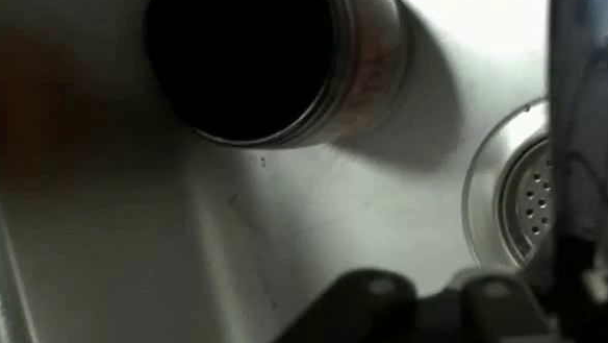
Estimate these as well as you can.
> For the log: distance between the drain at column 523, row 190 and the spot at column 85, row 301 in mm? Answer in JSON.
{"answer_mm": 214}
